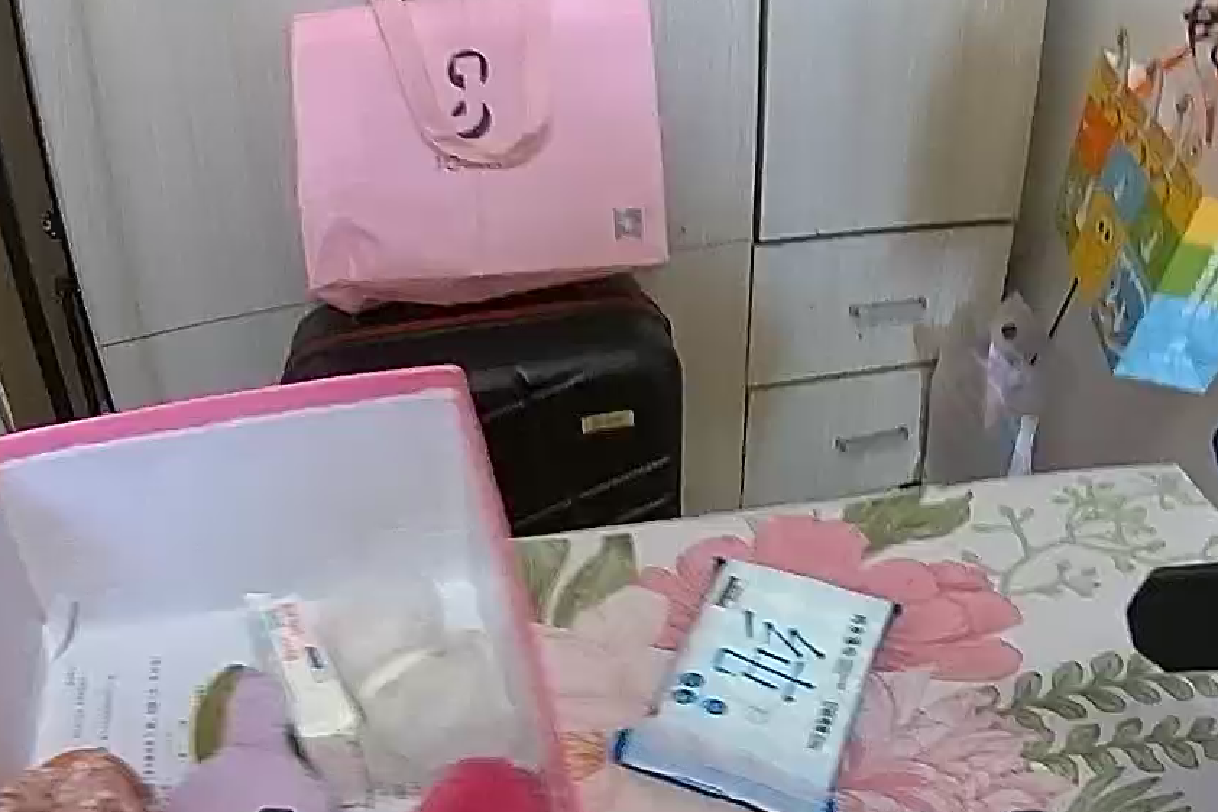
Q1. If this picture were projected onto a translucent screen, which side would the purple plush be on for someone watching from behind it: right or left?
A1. right

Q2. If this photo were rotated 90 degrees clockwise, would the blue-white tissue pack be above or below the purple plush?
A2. below

